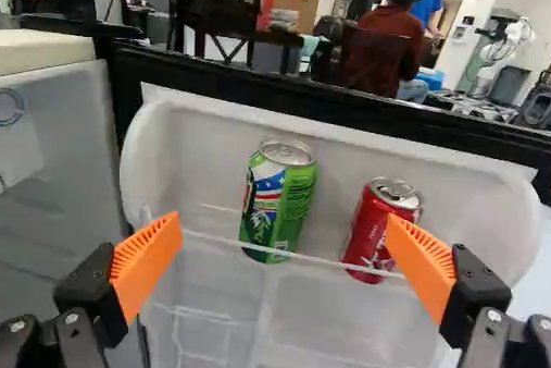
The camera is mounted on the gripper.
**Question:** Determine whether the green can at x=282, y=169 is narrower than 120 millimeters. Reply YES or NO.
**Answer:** YES

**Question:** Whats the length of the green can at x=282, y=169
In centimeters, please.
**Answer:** ~10.2 centimeters

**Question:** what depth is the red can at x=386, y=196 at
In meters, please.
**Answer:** ~0.245 meters

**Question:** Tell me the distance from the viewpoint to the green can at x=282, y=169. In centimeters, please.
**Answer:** ~21.3 centimeters

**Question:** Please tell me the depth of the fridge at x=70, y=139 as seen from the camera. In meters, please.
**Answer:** ~0.289 meters

